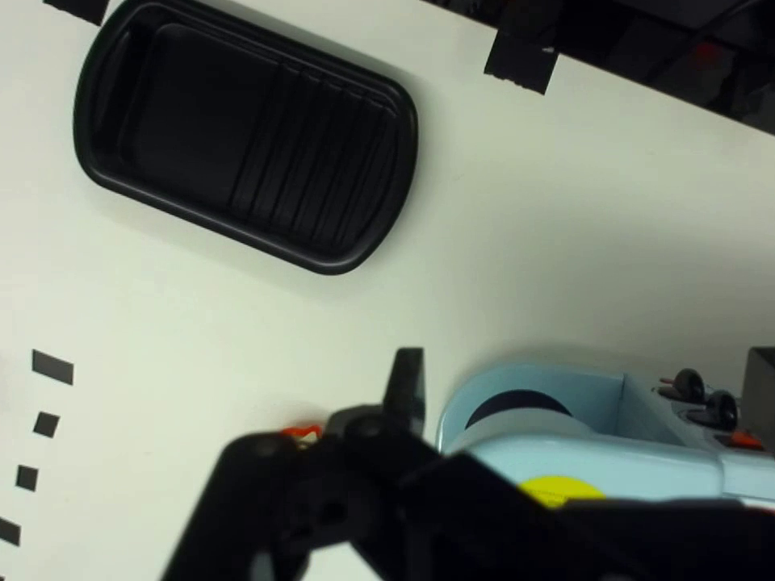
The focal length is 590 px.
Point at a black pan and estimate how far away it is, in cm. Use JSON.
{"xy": [246, 133], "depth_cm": 47.0}
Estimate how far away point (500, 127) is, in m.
0.47
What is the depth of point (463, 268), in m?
0.47
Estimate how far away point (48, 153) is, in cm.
48.0
